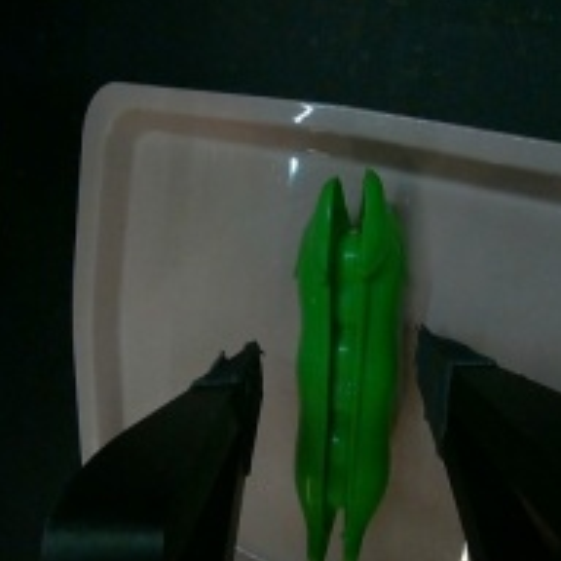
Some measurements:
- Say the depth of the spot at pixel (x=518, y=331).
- around 13.9 centimeters
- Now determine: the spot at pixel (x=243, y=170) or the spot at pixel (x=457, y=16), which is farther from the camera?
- the spot at pixel (x=243, y=170)
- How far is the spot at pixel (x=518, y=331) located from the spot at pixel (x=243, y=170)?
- around 10.7 centimeters
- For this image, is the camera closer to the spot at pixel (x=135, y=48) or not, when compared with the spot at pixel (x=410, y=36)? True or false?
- false
